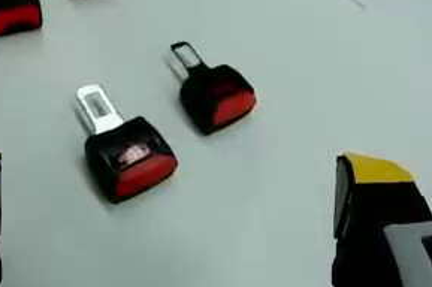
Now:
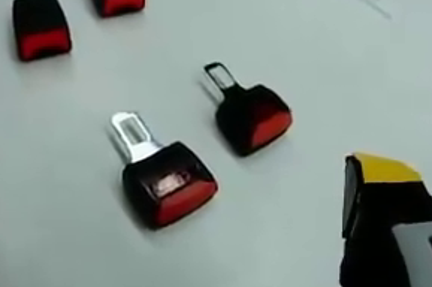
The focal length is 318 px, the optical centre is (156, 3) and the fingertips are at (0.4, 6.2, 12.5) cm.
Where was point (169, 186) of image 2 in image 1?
[129, 159]
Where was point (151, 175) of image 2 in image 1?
[112, 148]
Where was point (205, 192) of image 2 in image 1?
[165, 166]
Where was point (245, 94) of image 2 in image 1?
[210, 73]
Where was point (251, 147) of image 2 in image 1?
[214, 125]
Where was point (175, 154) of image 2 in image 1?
[137, 128]
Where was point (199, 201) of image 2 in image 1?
[159, 175]
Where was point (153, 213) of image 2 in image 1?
[113, 185]
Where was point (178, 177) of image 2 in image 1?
[138, 150]
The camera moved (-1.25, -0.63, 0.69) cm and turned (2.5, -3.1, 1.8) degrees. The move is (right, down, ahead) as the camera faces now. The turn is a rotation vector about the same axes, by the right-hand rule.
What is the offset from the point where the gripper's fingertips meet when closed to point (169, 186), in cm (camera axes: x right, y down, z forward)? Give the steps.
Match in image 1: (129, 159)
Lens distortion: too large to triangulate
Depth ≈ 17.4 cm
Right of the camera ≈ 0.8 cm
Down from the camera ≈ 11.4 cm
Offset = (right, down, depth) - fingertips = (0.8, 11.4, 17.4) - (0.4, 6.2, 12.5) = (0.4, 5.2, 4.9) cm
Between the fingers? no
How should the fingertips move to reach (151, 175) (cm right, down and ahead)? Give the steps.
Match in image 1: (112, 148)
Lens distortion: too large to triangulate
Depth ≈ 17.8 cm
Right of the camera ≈ -0.3 cm
Down from the camera ≈ 10.8 cm
Offset = (right, down, depth) - fingertips = (-0.3, 10.8, 17.8) - (0.4, 6.2, 12.5) = (-0.7, 4.6, 5.3) cm
Between the fingers? no
